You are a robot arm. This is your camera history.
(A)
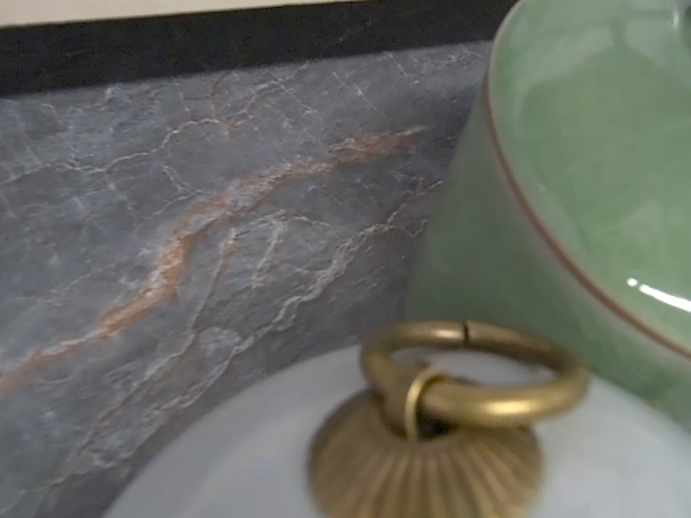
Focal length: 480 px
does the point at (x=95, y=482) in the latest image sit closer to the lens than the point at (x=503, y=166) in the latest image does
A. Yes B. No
B. No
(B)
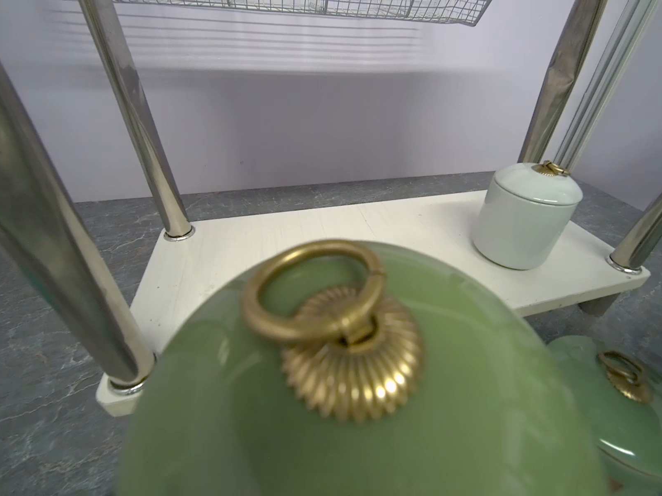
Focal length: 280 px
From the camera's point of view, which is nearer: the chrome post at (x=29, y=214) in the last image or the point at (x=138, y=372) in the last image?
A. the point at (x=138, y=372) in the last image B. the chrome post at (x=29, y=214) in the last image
B. the chrome post at (x=29, y=214) in the last image
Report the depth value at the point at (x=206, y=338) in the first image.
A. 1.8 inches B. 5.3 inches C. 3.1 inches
B. 5.3 inches
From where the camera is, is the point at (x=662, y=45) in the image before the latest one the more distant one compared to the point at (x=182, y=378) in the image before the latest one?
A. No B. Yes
A. No
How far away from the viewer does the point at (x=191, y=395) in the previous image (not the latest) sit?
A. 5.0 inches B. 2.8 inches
A. 5.0 inches
